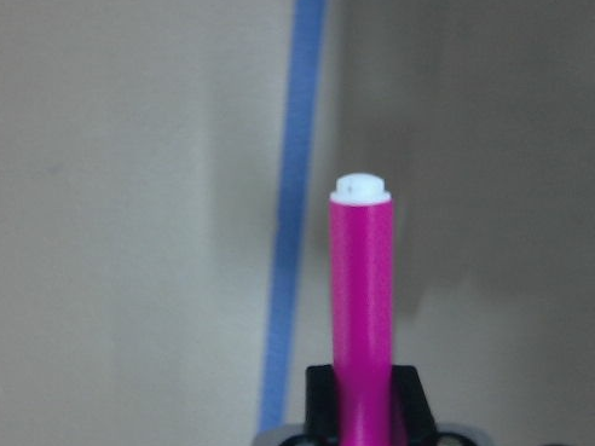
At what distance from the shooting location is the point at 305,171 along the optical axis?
20.1 centimetres

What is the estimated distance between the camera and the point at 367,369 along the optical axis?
143 millimetres

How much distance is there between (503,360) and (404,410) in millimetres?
96

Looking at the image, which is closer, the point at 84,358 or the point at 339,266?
the point at 339,266

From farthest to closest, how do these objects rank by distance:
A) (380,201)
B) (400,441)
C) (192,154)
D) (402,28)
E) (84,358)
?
(84,358), (192,154), (402,28), (380,201), (400,441)

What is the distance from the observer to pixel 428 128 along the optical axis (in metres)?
0.193

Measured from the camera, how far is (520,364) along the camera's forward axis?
0.211m

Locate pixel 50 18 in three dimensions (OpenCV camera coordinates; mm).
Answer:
(-87, -72, 197)

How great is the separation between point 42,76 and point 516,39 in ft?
0.545

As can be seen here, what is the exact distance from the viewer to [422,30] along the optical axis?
0.605 ft

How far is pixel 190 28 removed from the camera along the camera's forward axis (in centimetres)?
19.4

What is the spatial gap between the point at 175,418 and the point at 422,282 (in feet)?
0.371

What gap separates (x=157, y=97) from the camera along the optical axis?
0.660ft

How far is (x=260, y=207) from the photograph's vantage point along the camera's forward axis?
206 mm

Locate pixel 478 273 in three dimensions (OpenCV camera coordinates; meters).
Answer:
(0.066, 0.019, 0.203)

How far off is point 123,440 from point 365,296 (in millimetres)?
147

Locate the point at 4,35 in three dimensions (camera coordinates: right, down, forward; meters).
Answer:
(-0.104, -0.067, 0.201)

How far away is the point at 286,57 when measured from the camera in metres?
0.192

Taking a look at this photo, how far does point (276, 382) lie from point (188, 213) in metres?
0.074

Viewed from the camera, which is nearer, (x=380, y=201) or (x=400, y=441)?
(x=400, y=441)

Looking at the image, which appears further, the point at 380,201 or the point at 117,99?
the point at 117,99

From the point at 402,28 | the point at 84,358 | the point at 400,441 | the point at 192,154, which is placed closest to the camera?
the point at 400,441

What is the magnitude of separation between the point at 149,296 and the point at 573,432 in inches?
6.81
